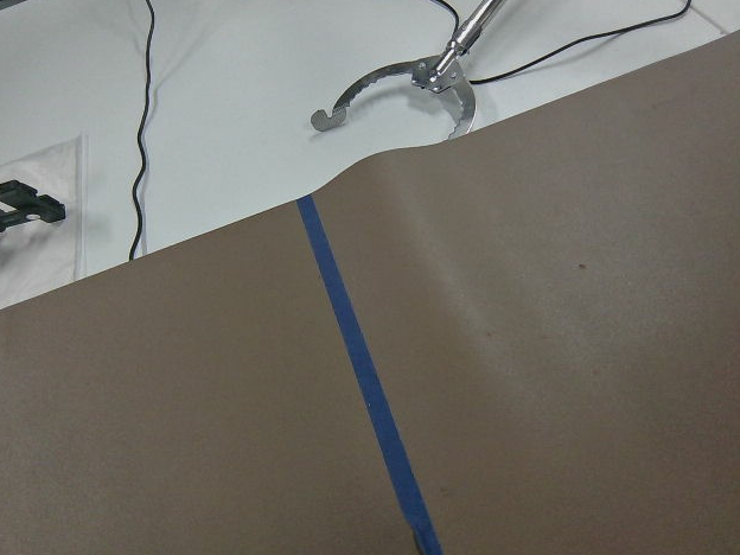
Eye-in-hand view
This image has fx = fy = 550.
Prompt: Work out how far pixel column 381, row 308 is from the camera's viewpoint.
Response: About 0.289 m.

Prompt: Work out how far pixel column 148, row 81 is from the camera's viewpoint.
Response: About 0.635 m.

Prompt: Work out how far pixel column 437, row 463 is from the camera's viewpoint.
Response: About 0.241 m.

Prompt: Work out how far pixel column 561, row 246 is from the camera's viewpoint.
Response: About 0.289 m.

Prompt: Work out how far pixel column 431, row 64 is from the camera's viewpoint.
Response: About 0.522 m.

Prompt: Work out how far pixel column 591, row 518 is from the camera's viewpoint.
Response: About 0.217 m.

